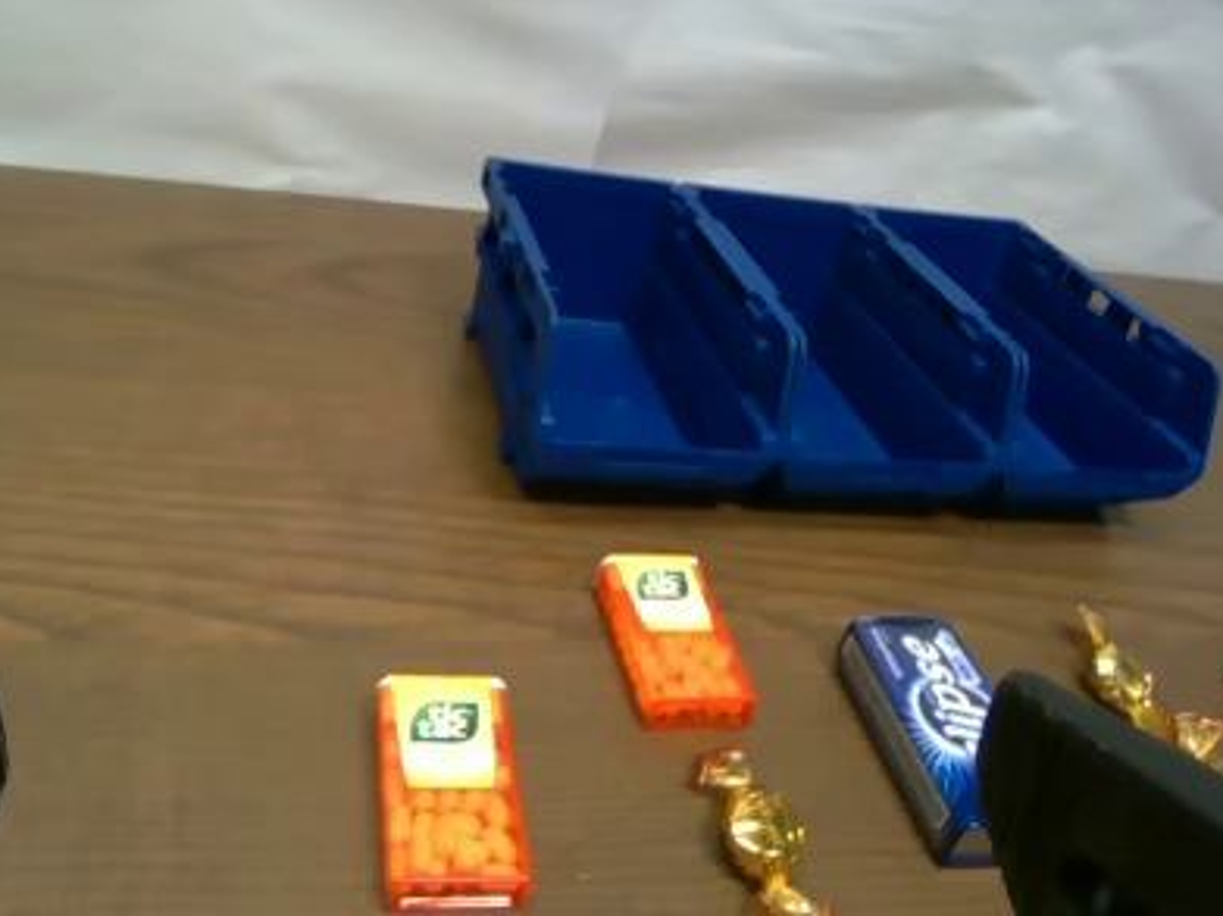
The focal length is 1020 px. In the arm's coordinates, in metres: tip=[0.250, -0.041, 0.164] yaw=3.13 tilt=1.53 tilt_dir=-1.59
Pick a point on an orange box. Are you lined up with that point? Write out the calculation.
Orange box: at (451, 789)
Going straight down, the gripper lands: below the image
Gap right in the image ≈ 0.017 m
Gap up in the image ≈ 0.112 m
Image right, in the arm's axes = (cos(yaw), sin(yaw)) = (cos(3.13), sin(3.13)) = (-1.000, 0.012)
Image up, in the arm's axes = (-sin(yaw), cos(yaw)) = (-0.012, -1.000)
Move = gap right · image right + gap up · image up = 0.017 · (-1.000, 0.012) + 0.112 · (-0.012, -1.000) = (-0.018, -0.112) m
Goal = tip + move = (0.250, -0.041) + (-0.018, -0.112) = (0.232, -0.153) m
Length of the move = √((-0.018)² + (-0.112)²) = 0.113 m
Lined up (within 0.02 m)? 0.113 ≥ 0.02, so no
